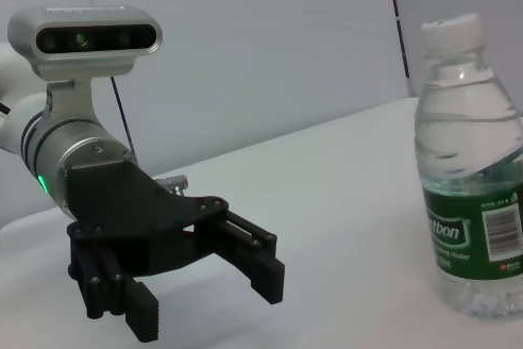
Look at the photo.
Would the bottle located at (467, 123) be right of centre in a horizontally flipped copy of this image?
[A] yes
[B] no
[B] no
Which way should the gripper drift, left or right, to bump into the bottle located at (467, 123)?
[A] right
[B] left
[A] right
